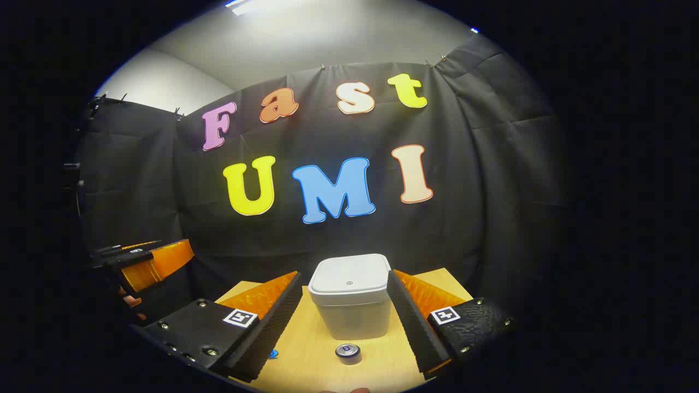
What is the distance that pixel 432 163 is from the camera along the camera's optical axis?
2.654 ft

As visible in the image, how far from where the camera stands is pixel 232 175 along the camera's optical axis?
0.727 m

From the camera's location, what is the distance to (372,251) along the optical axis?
81.2cm

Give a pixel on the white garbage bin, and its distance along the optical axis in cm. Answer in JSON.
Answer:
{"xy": [351, 297], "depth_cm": 33.4}

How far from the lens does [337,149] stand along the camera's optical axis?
2.571ft

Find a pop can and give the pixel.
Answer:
(347, 350)

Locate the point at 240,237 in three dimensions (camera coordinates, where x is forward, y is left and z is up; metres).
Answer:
(0.760, 0.549, -0.213)

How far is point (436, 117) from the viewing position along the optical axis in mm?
793

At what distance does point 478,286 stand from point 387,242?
0.698 m

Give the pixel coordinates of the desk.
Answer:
(311, 360)

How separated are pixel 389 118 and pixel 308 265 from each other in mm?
932

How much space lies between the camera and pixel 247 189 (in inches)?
29.47

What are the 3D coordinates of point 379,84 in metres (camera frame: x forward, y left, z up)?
(0.782, -0.180, 0.759)

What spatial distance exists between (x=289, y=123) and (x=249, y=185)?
0.397m

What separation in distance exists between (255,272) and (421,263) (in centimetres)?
90.0

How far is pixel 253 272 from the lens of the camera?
77.9 centimetres

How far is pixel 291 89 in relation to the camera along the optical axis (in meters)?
0.739
